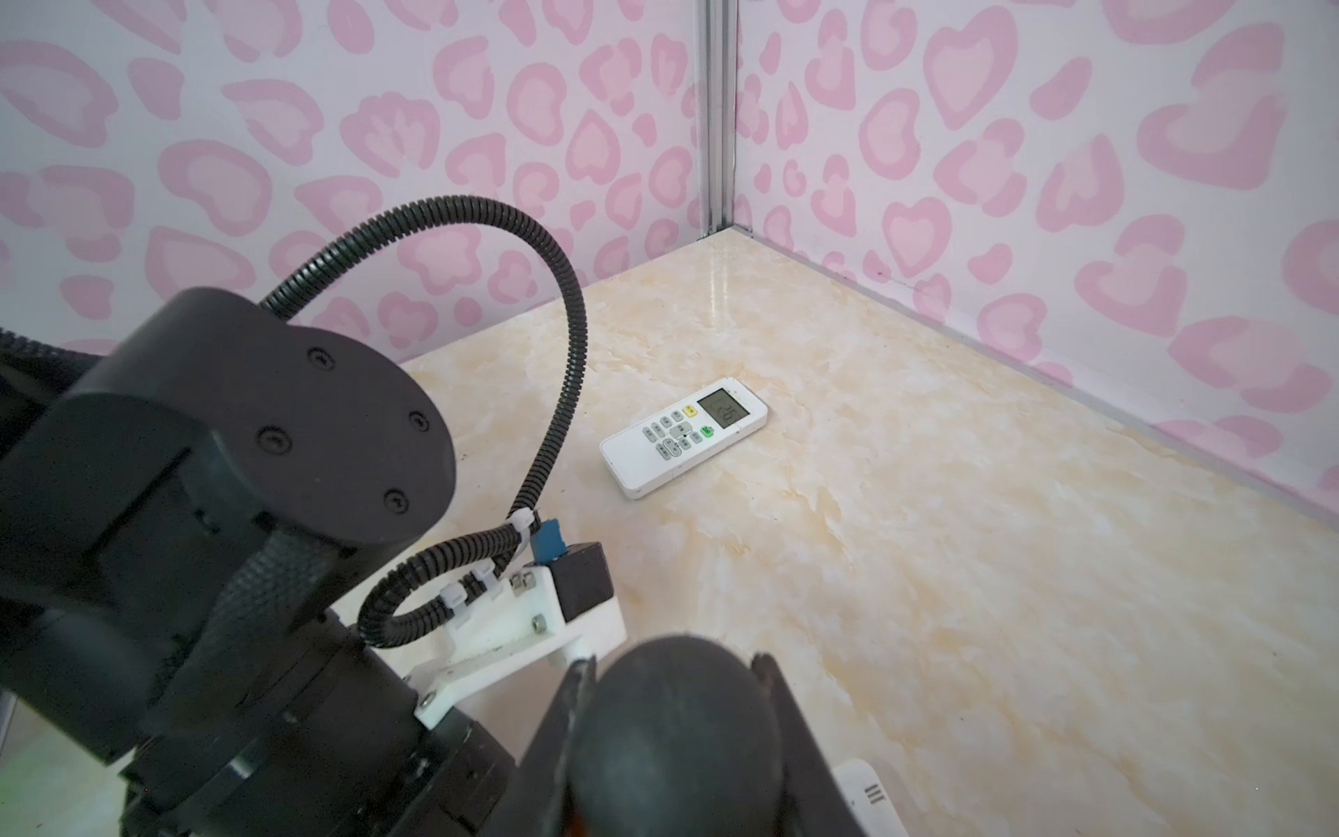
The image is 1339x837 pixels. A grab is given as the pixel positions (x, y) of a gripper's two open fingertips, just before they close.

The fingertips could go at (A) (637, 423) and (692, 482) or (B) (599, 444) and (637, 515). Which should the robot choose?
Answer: A

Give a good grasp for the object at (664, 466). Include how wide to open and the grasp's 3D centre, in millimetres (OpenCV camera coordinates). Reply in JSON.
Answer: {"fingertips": [[653, 408], [716, 478]], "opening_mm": 89, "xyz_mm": [14, 16, 375]}

